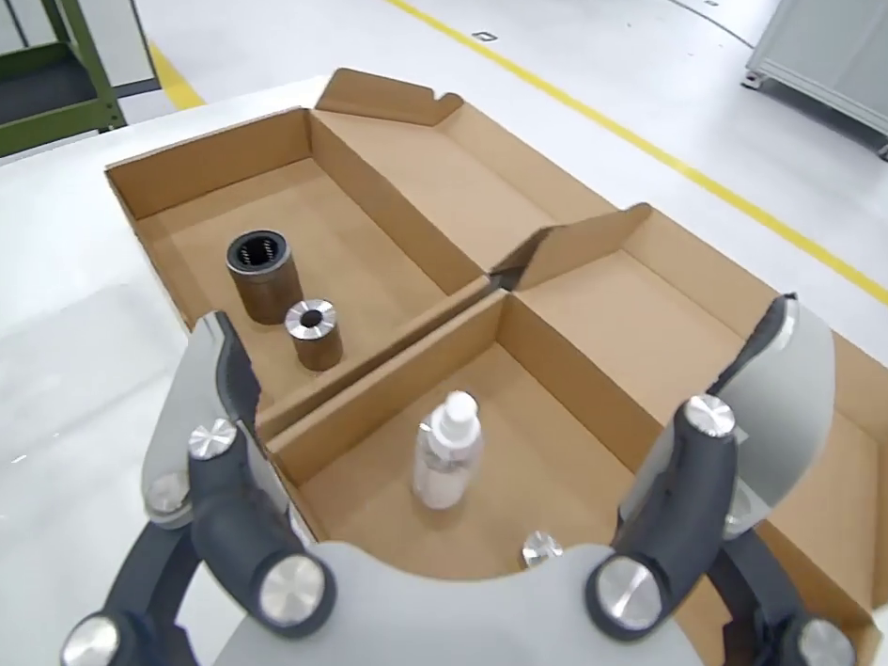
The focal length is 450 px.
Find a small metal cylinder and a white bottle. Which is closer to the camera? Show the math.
Small metal cylinder: at (314, 338), depth ≈ 34.3 cm
White bottle: at (448, 452), depth ≈ 24.5 cm
Depths: 24.5 < 34.3
Answer: white bottle
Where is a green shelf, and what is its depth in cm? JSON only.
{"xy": [68, 3], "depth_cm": 69.5}
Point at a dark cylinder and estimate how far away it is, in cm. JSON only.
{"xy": [259, 278], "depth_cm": 35.5}
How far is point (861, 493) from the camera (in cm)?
32.6
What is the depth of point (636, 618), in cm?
5.3
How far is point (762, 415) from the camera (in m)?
0.08
